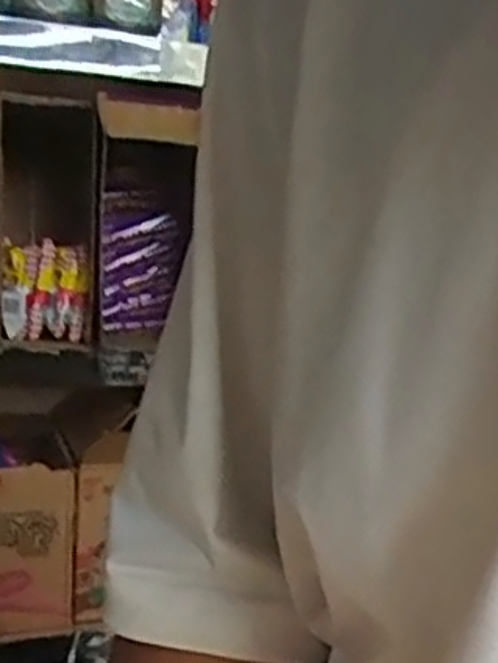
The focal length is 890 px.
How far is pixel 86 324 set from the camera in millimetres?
1269

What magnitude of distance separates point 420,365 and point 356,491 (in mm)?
39

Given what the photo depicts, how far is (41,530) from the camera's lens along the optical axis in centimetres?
124.7

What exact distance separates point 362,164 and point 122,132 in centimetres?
105.5

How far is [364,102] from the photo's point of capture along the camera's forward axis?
0.23 metres

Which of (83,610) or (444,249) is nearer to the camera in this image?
(444,249)

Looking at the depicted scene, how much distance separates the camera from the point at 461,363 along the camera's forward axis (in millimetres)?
202

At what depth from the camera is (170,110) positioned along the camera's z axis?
4.052ft

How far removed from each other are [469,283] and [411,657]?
0.10m

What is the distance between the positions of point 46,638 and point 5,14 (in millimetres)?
880

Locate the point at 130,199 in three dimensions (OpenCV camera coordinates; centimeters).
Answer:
(-17.6, -19.6, 137.4)

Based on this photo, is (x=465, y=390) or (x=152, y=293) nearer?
(x=465, y=390)

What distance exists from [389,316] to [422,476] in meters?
0.04

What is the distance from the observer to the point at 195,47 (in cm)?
137.0

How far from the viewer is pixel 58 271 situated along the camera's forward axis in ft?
4.28

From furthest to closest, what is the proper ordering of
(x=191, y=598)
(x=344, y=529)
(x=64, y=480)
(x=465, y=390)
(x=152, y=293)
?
(x=152, y=293) → (x=64, y=480) → (x=191, y=598) → (x=344, y=529) → (x=465, y=390)

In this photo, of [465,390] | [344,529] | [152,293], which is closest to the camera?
[465,390]

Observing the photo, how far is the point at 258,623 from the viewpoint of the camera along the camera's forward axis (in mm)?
319

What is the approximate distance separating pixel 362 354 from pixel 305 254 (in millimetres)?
39

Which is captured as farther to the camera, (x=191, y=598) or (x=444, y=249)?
(x=191, y=598)

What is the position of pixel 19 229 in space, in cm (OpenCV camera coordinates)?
(-31.6, -13.9, 127.4)

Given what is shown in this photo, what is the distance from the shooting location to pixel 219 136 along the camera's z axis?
30.0 cm

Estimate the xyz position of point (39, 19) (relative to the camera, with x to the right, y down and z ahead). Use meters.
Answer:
(-0.274, -0.408, 1.236)
